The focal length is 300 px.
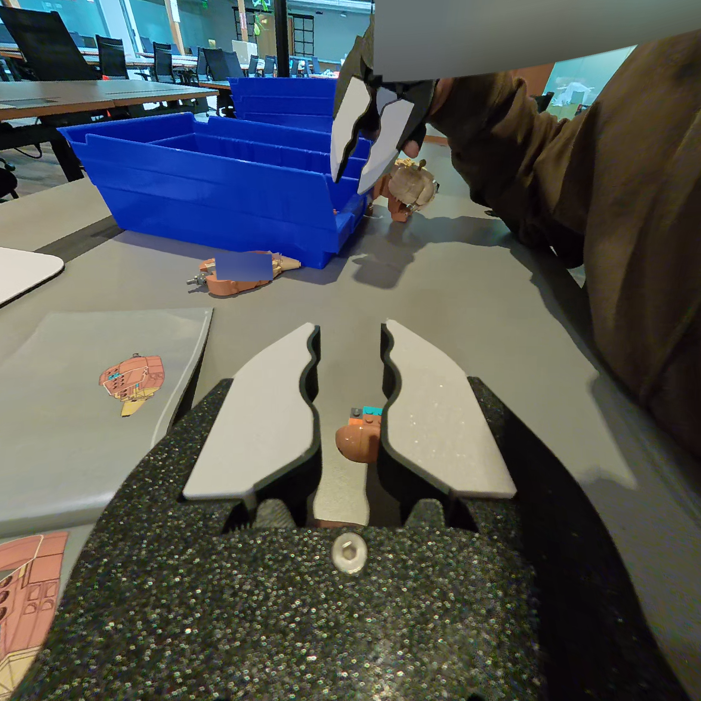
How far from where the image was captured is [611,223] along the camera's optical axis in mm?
256

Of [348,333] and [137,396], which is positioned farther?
[348,333]

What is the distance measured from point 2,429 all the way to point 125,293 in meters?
0.16

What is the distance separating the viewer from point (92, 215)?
400 mm

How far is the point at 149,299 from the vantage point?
0.28m

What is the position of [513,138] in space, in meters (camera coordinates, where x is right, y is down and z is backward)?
(0.206, -0.268, -0.376)

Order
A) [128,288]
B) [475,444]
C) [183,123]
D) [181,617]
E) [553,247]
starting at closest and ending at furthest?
[181,617]
[475,444]
[128,288]
[553,247]
[183,123]

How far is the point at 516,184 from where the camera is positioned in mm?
407

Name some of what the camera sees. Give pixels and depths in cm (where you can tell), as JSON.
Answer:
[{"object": "instruction booklet", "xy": [110, 377], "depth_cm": 19.8}, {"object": "sleeve", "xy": [576, 163], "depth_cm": 32.3}, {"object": "grey table", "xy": [440, 299], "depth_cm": 32.3}, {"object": "small brown Lego sub-assembly", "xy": [358, 435], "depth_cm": 18.3}, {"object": "partly built brown model", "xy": [226, 286]}, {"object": "tan round model", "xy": [413, 187], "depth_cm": 43.0}]

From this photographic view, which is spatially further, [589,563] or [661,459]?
[661,459]

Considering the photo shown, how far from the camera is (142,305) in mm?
274

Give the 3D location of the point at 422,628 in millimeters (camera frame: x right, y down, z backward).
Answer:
(10, 39, -42)

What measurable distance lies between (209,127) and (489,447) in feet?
1.89

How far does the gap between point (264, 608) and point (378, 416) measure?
5.91 inches

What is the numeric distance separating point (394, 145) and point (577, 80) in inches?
181.00

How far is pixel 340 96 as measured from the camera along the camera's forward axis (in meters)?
0.30

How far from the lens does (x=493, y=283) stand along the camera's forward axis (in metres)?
0.36

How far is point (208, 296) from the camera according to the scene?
0.956 feet
